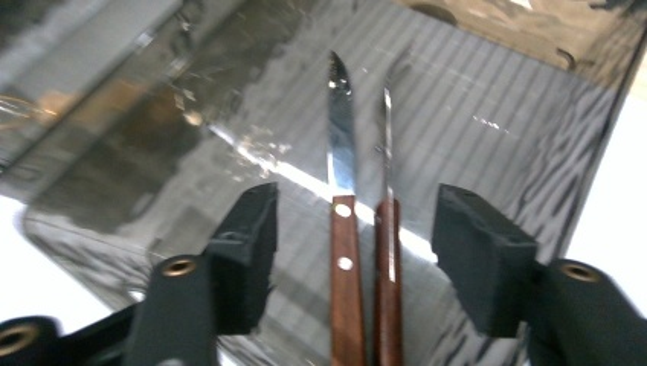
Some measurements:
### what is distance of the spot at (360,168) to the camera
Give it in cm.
19.2cm.

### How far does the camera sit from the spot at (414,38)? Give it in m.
0.227m.

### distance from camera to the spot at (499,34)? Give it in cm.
22.0cm.

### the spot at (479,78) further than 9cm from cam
Yep.

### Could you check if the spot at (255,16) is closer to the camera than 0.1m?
Nope.

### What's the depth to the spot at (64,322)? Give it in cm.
16.8cm.

